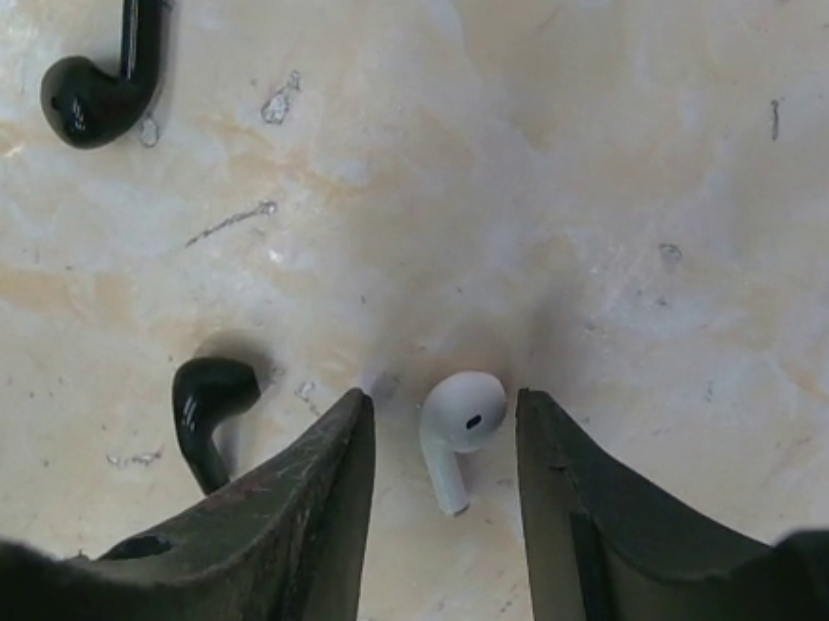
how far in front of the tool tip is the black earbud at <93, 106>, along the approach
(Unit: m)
0.026m
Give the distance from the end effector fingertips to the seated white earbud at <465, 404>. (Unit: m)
0.004m
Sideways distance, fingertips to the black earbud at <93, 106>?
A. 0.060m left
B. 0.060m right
A.
